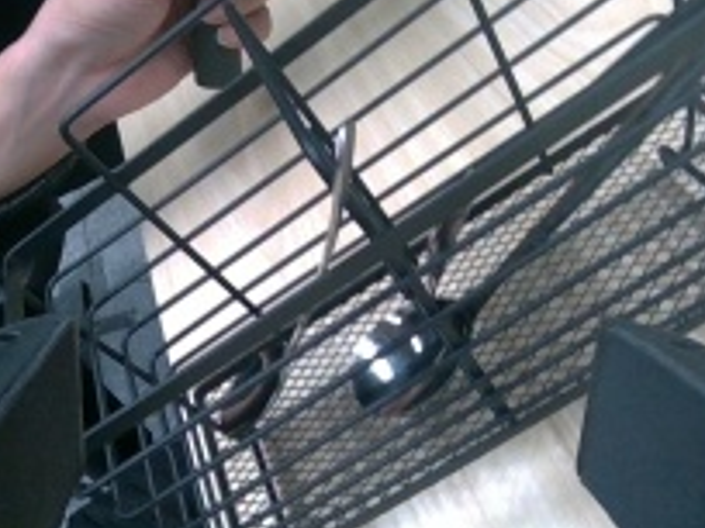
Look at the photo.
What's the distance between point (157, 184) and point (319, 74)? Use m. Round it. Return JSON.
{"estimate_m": 0.11}

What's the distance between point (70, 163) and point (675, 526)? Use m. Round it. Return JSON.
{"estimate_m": 0.35}

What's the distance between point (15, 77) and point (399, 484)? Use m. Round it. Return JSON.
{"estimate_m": 0.25}

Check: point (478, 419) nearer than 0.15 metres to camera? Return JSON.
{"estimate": false}

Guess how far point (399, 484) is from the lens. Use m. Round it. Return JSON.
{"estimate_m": 0.24}

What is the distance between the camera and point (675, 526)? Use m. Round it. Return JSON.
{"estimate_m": 0.09}

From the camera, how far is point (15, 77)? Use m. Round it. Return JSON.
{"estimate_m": 0.33}

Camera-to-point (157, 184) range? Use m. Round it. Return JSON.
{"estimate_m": 0.43}

